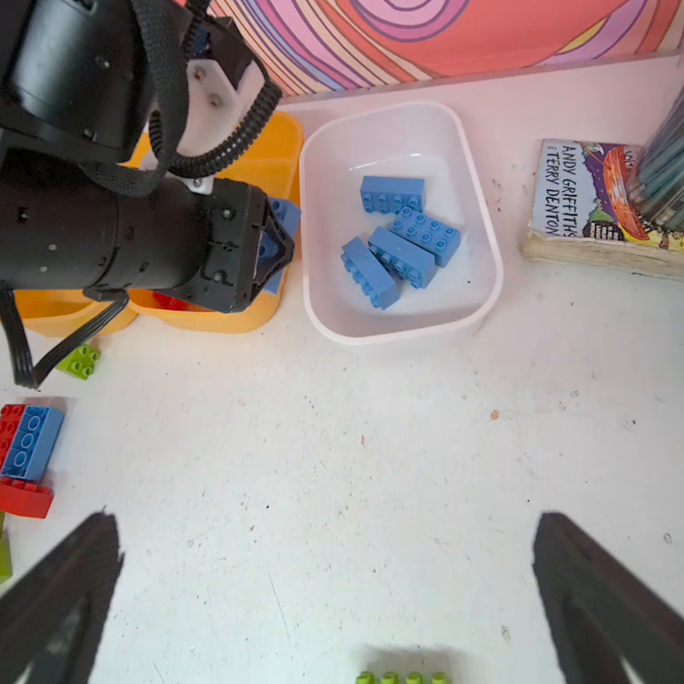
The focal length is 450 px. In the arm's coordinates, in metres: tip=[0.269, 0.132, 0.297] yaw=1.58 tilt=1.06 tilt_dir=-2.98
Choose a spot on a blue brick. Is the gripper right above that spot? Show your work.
Blue brick: pixel (361, 262)
Where the gripper would land: (417, 572)
Error right in the picture ≈ -0.021 m
Error up in the picture ≈ 0.234 m
Picture right, in the arm's axes = (cos(yaw), sin(yaw)) = (cos(1.58), sin(1.58)) = (-0.009, 1.000)
Picture up, in the arm's axes = (-sin(yaw), cos(yaw)) = (-1.000, -0.009)
Move = error right × picture right + error up × picture up = -0.021 × (-0.009, 1.000) + 0.234 × (-1.000, -0.009) = (-0.234, -0.023) m
Target = tip + move = (0.269, 0.132) + (-0.234, -0.023) = (0.035, 0.109) m
Distance to move = √((-0.234)² + (-0.023)²) = 0.235 m
Lined up (within 0.02 m)? 0.235 ≥ 0.02, so no
